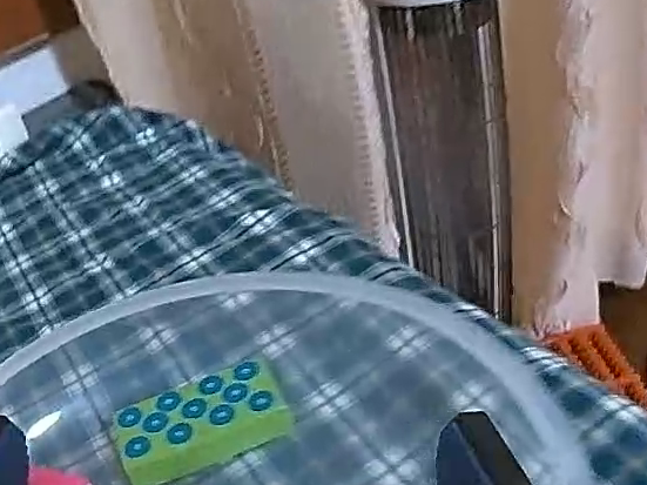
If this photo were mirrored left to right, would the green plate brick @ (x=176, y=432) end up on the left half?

no

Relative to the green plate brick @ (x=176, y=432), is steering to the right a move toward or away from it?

away from

